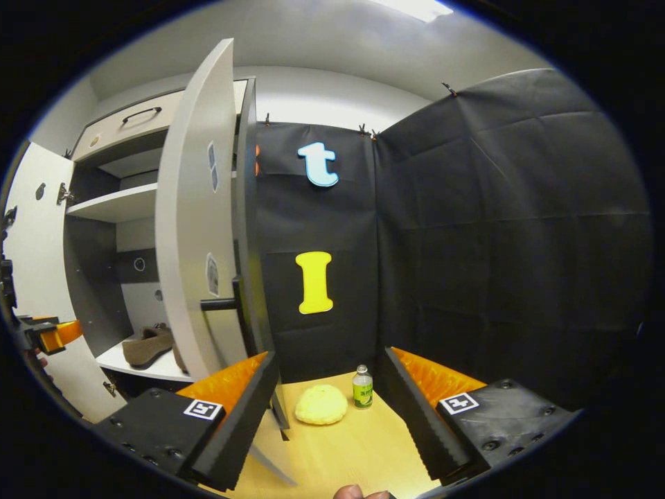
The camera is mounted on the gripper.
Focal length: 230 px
What's the depth to the small bottle located at 362,387? (in meters) Just the number.

0.565

What's the distance to pixel 474,278 from the camera position? (in meters) Just the number.

0.662

Compared with pixel 456,393, is pixel 408,101 farther from the camera?

yes

Pixel 332,334 is how far from the camera? (in meters) Just the number.

1.064

how far away is pixel 317,131 from the camera in this shot
(in meters) Just the number.

1.067

Would you say pixel 347,272 sits under 2 m away from the camera?

yes

What's the camera's distance to pixel 355,218? (in meters) Just the number.

1.118

I'd like to know the distance between pixel 332,334 and the small bottle located at 362,387. (in meters) Just the number.

0.508

